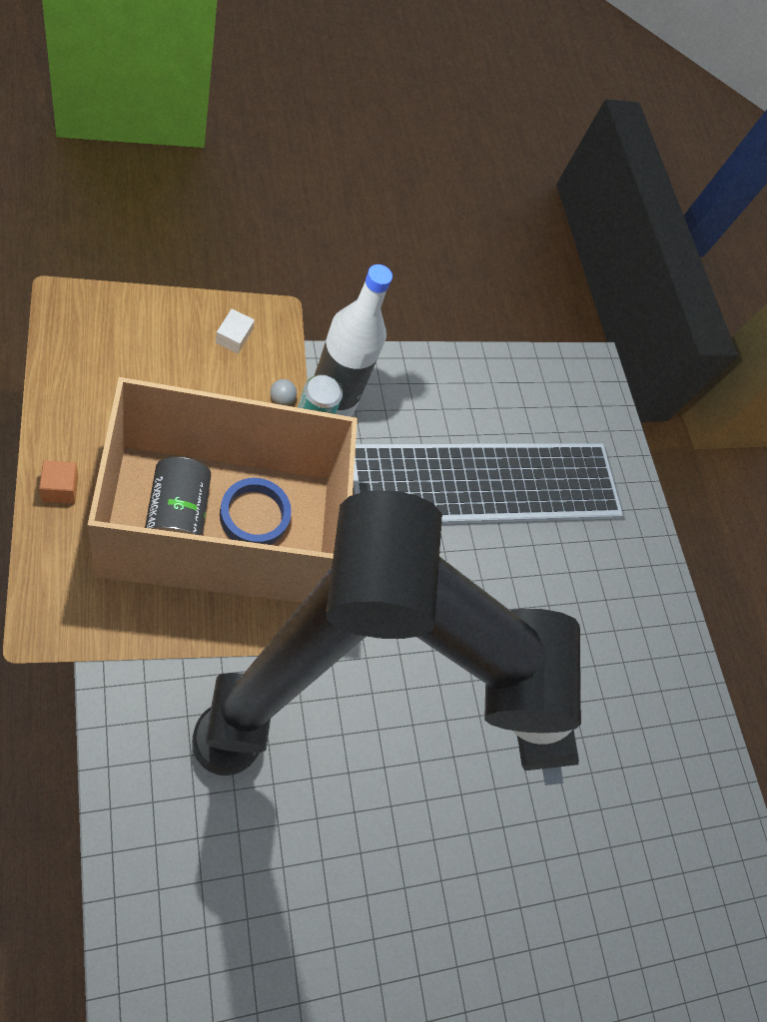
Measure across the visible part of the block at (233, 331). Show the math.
Actual size ≈ 5.7 cm
Edges: (226, 347), (242, 314)
Apparent size = √((242 − 226)² + (347 − 314)²) = 37 px
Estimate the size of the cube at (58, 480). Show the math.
Actual size ≈ 5.3 cm
Edges: (57, 502), (60, 462)
Apparent size = √((60 − 57)² + (502 − 462)²) = 40 px
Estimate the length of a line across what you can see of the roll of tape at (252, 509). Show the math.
Actual size ≈ 9.4 cm
Edges: (221, 505), (289, 515)
Apparent size = √((289 − 221)² + (515 − 505)²) = 69 px
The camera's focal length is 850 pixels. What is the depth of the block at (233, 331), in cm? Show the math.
Distance from the camera = focal length × actual size ÷ apparent size = 850 × 5.7 ÷ 37 = 130.9 cm
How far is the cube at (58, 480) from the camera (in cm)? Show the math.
Distance from the camera = focal length × actual size ÷ apparent size = 850 × 5.3 ÷ 40 = 112.6 cm
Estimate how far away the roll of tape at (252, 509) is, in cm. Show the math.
Distance from the camera = focal length × actual size ÷ apparent size = 850 × 9.4 ÷ 69 = 115.8 cm
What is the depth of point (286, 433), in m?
1.140
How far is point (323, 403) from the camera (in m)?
1.148
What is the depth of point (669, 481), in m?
2.365
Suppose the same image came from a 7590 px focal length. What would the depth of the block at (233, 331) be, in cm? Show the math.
Distance from the camera = focal length × actual size ÷ apparent size = 7590 × 5.7 ÷ 37 = 1169.3 cm
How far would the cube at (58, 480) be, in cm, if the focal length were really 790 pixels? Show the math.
Distance from the camera = focal length × actual size ÷ apparent size = 790 × 5.3 ÷ 40 = 104.7 cm
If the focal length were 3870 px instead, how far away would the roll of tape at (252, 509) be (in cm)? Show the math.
Distance from the camera = focal length × actual size ÷ apparent size = 3870 × 9.4 ÷ 69 = 527.2 cm
